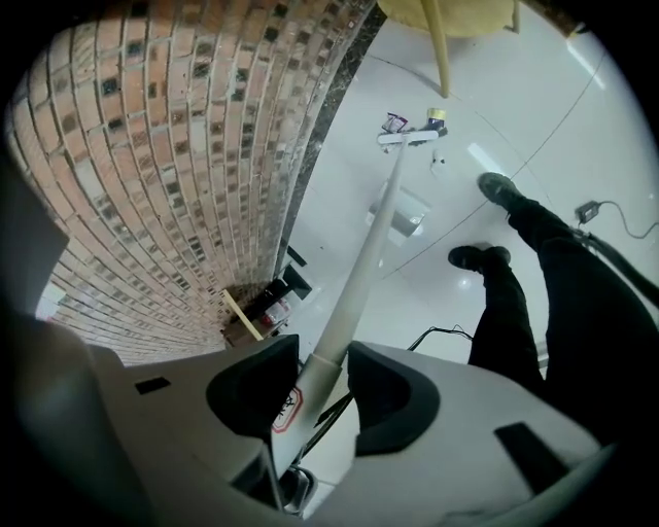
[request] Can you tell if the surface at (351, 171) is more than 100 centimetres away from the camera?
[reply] no
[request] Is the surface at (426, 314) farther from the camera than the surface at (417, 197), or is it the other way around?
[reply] the surface at (426, 314)
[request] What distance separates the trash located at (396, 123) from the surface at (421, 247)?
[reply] roughly 58.3 centimetres
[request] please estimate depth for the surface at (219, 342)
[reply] roughly 239.3 centimetres
